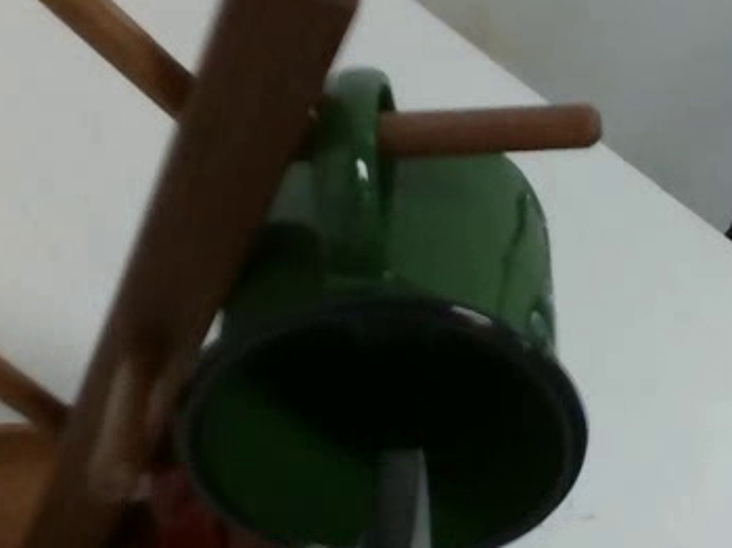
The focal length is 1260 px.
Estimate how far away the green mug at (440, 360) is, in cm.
28.5
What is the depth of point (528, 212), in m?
0.31
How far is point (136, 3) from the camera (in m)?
0.64
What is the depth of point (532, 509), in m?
0.30
